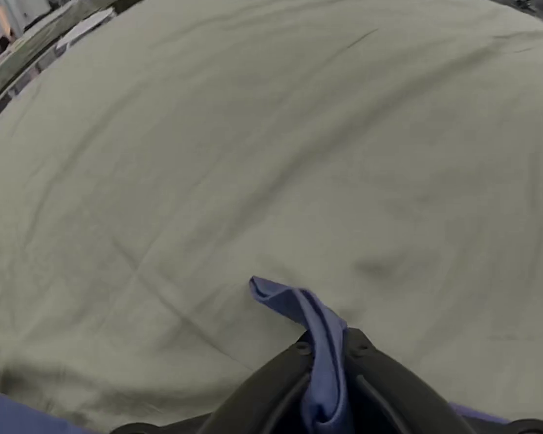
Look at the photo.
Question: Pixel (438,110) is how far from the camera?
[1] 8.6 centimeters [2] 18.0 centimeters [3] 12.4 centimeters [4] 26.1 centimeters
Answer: [2]

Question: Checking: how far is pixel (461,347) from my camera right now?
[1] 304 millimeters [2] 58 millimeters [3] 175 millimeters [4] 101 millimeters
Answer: [4]

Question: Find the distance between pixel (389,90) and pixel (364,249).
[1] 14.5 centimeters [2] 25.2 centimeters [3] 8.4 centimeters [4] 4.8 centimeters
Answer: [1]

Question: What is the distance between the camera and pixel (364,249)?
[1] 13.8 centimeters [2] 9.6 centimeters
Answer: [1]

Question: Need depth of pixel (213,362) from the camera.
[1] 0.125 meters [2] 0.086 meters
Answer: [1]

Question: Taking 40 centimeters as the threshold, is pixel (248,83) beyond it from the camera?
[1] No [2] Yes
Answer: [1]

